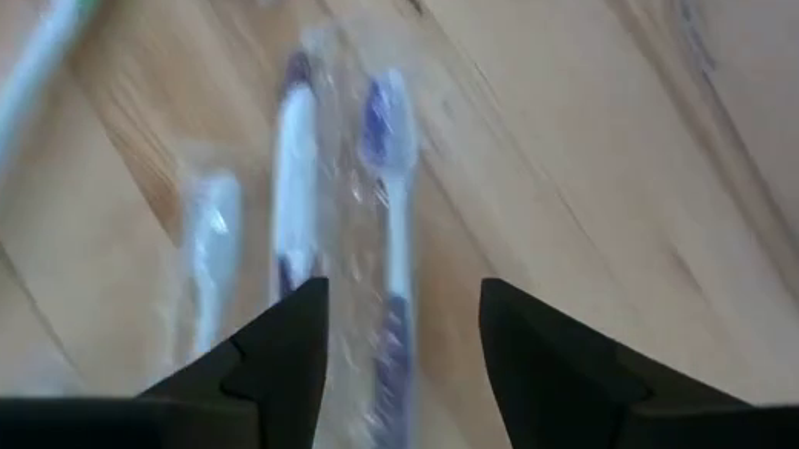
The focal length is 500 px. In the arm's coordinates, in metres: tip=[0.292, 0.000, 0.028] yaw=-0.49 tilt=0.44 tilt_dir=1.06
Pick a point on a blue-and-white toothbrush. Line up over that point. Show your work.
Blue-and-white toothbrush: pixel (391, 146)
Going straight down, the gripper lands at: (390, 286)
Error right in the picture ≈ 0.000 m
Error up in the picture ≈ 0.042 m
Picture right, in the arm's axes = (cos(yaw), sin(yaw)) = (cos(-0.49), sin(-0.49)) = (0.882, -0.471)
Picture up, in the arm's axes = (-sin(yaw), cos(yaw)) = (0.471, 0.882)
Move = error right × picture right + error up × picture up = 0.000 × (0.882, -0.471) + 0.042 × (0.471, 0.882) = (0.020, 0.037) m
New position = tip + move = (0.292, 0.000) + (0.020, 0.037) = (0.312, 0.037) m
Distance to move = √(0.020² + 0.037²) = 0.042 m
Already lined up (within 0.02 m)? 0.042 ≥ 0.02, so no
